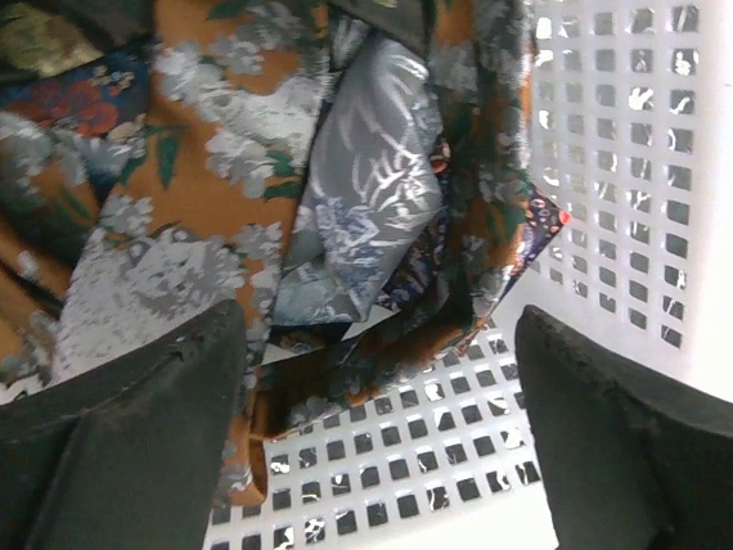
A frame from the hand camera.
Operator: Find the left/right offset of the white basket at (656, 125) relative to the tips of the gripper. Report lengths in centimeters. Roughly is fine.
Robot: right 8
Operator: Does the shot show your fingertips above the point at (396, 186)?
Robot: no
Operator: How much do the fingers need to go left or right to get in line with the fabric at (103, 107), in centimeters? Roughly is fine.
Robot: left 8
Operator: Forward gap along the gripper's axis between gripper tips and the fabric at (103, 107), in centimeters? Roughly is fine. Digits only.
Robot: 5
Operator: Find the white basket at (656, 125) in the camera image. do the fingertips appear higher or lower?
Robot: lower
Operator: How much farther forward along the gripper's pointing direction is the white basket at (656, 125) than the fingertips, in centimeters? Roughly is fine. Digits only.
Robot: 4
